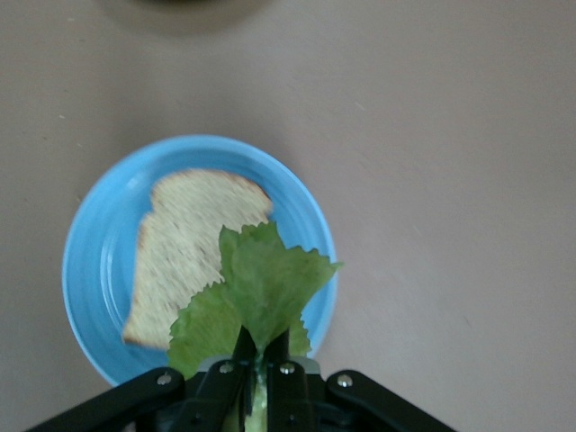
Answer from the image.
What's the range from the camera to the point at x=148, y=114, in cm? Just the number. 28.2
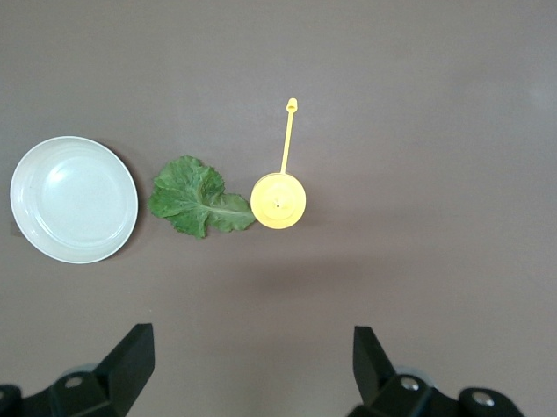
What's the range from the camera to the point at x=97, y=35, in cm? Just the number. 51.1
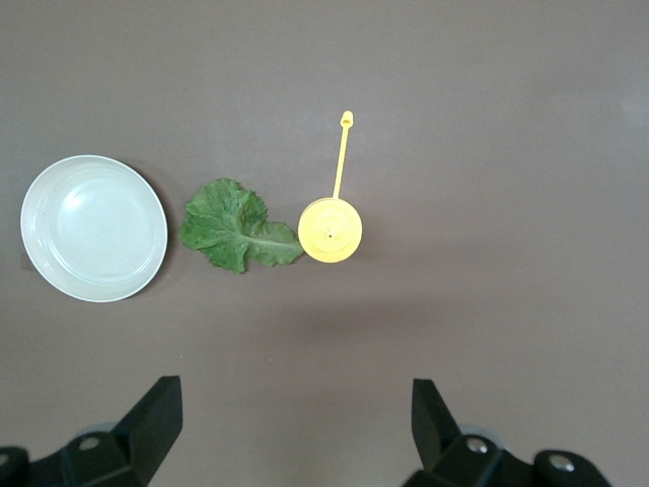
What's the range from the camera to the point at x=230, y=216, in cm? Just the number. 52.5
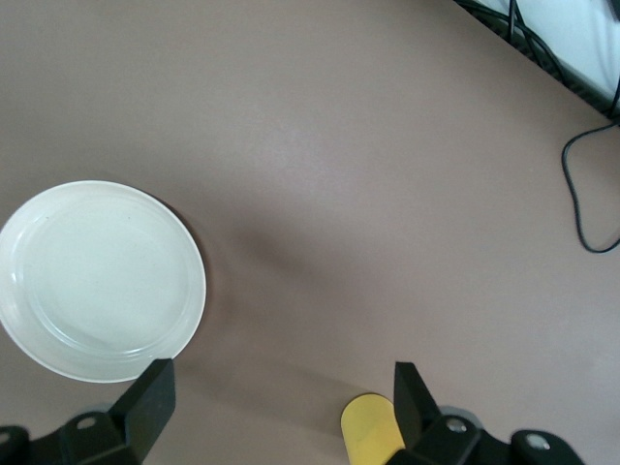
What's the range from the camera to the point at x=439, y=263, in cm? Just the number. 40.4
